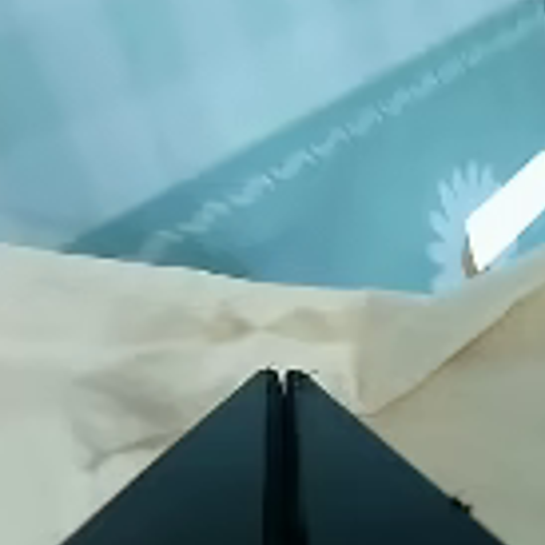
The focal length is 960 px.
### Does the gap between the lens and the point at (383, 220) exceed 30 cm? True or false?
true

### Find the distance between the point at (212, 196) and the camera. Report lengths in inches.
16.2 in

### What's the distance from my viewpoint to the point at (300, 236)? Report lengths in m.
0.459 m

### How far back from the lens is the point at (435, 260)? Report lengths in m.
0.557 m

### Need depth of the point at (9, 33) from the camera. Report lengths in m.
0.330 m

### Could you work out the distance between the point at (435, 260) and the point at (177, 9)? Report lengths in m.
0.237 m

